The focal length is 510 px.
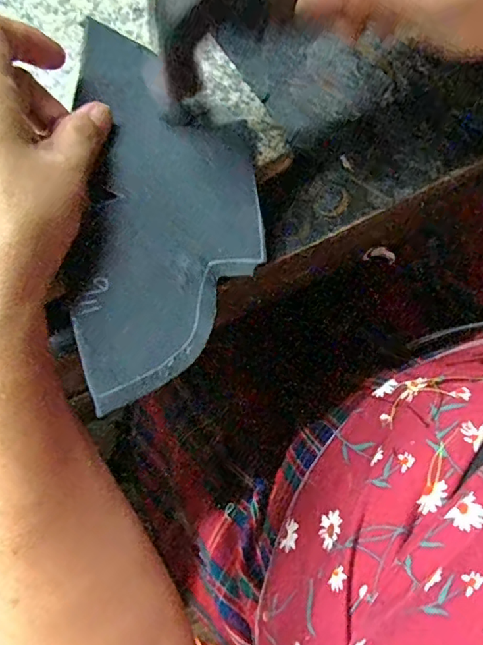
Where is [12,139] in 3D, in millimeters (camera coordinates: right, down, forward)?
(-90, -72, 199)

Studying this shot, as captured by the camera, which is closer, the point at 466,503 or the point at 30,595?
the point at 30,595

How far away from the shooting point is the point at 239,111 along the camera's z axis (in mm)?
269

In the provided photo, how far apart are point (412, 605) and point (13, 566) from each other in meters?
0.160

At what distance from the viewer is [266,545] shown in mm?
350

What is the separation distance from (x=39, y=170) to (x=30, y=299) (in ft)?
0.172

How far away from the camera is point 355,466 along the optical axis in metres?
0.309

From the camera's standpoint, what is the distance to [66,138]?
22.6 cm

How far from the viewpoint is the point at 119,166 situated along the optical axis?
0.839 ft

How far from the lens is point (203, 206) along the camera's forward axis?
254mm

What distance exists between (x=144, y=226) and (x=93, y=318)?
54 mm

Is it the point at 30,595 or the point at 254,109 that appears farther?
the point at 254,109

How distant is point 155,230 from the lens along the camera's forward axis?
24.7 centimetres

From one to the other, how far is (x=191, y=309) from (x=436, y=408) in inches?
6.52

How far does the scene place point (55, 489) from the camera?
202 millimetres

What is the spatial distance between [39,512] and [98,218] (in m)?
0.132

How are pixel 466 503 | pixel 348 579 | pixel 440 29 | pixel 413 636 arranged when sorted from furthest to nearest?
1. pixel 348 579
2. pixel 466 503
3. pixel 440 29
4. pixel 413 636

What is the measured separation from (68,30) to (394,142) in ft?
0.633

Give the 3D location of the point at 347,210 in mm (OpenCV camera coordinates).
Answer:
(57, -61, 276)

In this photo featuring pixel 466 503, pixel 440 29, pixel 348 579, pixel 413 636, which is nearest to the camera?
pixel 413 636

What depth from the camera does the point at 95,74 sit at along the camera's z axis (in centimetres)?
26.5

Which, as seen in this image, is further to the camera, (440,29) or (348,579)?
(348,579)

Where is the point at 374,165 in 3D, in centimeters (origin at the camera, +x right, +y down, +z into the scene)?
(7.4, -8.7, 28.3)
